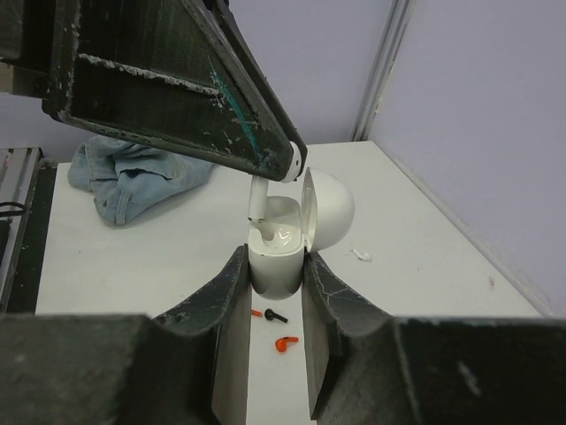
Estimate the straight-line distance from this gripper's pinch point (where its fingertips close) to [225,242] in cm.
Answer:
41.8

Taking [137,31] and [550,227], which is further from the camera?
[550,227]

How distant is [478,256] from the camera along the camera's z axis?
0.617 m

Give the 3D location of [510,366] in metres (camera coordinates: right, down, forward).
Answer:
(0.021, 0.014, 0.031)

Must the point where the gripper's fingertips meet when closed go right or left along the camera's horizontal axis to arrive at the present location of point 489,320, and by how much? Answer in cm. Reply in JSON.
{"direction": "right", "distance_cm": 2.3}

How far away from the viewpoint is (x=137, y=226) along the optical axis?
21.81 inches

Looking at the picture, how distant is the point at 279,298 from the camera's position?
5.26 inches

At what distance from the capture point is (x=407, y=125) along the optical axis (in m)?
0.771

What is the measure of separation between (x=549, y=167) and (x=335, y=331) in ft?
1.954

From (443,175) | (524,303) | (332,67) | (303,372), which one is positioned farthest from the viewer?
(332,67)

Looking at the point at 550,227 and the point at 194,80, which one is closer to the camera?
the point at 194,80

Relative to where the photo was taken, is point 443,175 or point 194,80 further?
point 443,175

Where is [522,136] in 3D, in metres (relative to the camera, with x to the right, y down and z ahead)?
(0.377, -0.121, 0.538)

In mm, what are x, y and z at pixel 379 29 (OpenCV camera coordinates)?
(209, -396, 738)

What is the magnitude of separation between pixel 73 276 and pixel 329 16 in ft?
2.127

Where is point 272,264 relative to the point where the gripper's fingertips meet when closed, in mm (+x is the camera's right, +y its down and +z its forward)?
(-2, 1, -29)

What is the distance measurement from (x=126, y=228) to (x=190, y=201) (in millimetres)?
118

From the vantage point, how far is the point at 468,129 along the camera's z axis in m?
0.627

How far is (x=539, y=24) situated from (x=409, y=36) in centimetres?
27.3

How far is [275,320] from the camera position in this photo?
46.4 cm

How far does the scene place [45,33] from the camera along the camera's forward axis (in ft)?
0.385

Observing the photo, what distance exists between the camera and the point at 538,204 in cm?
53.0

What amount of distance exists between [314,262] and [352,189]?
0.610 meters

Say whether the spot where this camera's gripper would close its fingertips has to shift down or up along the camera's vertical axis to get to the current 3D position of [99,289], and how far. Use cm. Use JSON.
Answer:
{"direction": "down", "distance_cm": 8.5}

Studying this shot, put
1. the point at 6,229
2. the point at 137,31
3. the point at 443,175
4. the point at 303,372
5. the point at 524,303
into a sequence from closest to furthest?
the point at 137,31 < the point at 303,372 < the point at 6,229 < the point at 524,303 < the point at 443,175

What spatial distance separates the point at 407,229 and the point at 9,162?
0.742 m

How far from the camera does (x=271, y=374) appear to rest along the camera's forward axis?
1.345ft
